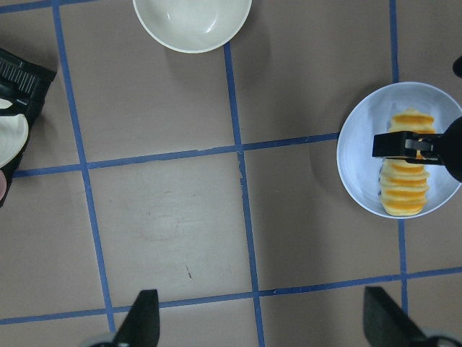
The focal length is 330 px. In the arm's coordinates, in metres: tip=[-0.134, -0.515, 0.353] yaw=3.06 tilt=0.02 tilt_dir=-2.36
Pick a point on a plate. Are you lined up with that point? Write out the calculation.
Plate: pixel (368, 121)
Spot straight below the gripper: (240, 188)
Gap right in the picture: about 0.196 m
Gap up in the picture: about 0.098 m
Picture right, in the arm's axes = (cos(yaw), sin(yaw)) = (cos(3.06), sin(3.06)) = (-0.997, 0.082)
Picture up, in the arm's axes = (-sin(yaw), cos(yaw)) = (-0.082, -0.997)
Move = gap right * picture right + gap up * picture up = 0.196 * (-0.997, 0.082) + 0.098 * (-0.082, -0.997) = (-0.203, -0.082) m
New position = tip + move = (-0.134, -0.515) + (-0.203, -0.082) = (-0.337, -0.597) m
Length of the move = sqrt((-0.203)^2 + (-0.082)^2) = 0.219 m
Lined up (within 0.02 m)? 0.219 >= 0.02, so no
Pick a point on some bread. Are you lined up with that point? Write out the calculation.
Bread: pixel (405, 187)
Spot straight below the gripper: (240, 188)
Gap right in the picture: about 0.234 m
Gap up in the picture: about 0.002 m
Picture right, in the arm's axes = (cos(yaw), sin(yaw)) = (cos(3.06), sin(3.06)) = (-0.997, 0.082)
Picture up, in the arm's axes = (-sin(yaw), cos(yaw)) = (-0.082, -0.997)
Move = gap right * picture right + gap up * picture up = 0.234 * (-0.997, 0.082) + 0.002 * (-0.082, -0.997) = (-0.233, 0.017) m
New position = tip + move = (-0.134, -0.515) + (-0.233, 0.017) = (-0.367, -0.498) m
Length of the move = sqrt((-0.233)^2 + 0.017^2) = 0.234 m
Lined up (within 0.02 m)? 0.234 >= 0.02, so no
